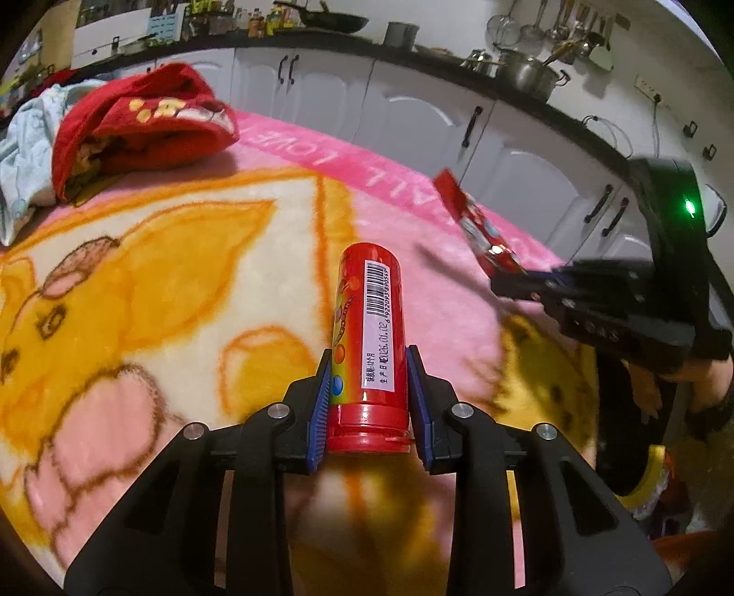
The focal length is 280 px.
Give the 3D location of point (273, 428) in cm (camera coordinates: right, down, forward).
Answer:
(-2.6, 3.8, 6.9)

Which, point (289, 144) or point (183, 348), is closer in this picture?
point (183, 348)

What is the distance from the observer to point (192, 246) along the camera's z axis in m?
0.168

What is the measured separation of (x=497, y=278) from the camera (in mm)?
186

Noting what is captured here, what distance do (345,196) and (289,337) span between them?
0.156 m

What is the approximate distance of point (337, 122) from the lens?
33.86 inches

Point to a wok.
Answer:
(330, 20)

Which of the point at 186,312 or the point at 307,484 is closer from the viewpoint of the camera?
the point at 307,484

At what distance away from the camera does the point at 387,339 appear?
0.100 m

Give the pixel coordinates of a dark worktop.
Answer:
(527, 93)

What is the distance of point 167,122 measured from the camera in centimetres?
16.9

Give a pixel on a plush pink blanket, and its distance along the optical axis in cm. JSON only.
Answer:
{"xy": [404, 183], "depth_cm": 30.5}

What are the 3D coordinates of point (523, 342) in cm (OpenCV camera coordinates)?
(11.4, 3.7, 18.2)

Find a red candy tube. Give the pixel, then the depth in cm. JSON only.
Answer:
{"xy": [369, 330], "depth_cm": 10.0}

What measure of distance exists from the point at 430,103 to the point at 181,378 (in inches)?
32.50

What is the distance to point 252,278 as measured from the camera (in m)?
0.164

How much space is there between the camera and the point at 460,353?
163 mm

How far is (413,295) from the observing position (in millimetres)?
187

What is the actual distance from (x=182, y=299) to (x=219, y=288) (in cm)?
2.5

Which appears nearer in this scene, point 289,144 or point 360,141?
point 289,144

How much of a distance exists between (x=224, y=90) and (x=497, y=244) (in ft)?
4.831
